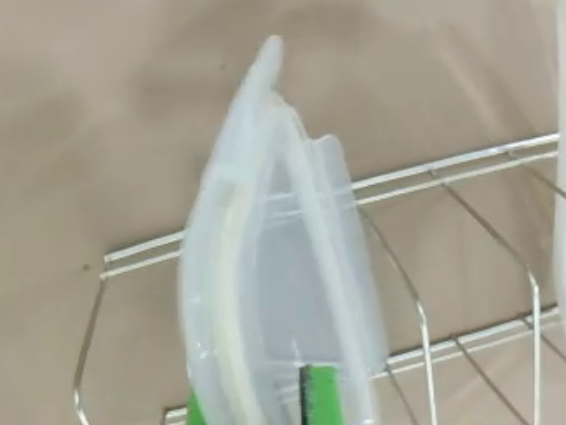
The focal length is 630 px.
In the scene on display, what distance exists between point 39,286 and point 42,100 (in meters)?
0.086

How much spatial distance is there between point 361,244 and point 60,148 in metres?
0.139

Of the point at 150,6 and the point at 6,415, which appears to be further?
the point at 6,415

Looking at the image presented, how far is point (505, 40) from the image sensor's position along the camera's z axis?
0.857ft

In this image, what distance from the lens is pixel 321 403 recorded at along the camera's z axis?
129mm

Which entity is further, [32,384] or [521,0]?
[32,384]

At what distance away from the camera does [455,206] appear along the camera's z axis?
283 millimetres

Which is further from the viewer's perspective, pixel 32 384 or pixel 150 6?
pixel 32 384

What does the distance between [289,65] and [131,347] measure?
148 mm

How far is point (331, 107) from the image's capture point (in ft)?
0.867

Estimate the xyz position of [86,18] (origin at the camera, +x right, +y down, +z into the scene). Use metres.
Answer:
(-0.079, -0.080, 0.242)

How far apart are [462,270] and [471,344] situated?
4.2 cm

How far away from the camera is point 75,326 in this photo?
284 millimetres

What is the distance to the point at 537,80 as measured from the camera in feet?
0.881

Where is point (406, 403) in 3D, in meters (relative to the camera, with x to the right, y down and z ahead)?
(0.064, 0.098, 0.314)

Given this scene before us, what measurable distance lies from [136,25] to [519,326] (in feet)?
0.762

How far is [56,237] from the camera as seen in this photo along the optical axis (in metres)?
0.270

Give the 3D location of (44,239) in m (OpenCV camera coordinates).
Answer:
(-0.106, 0.011, 0.270)

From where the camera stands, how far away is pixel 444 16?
25.6cm

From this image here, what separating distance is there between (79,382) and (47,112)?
0.131 m

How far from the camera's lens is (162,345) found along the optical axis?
291 mm
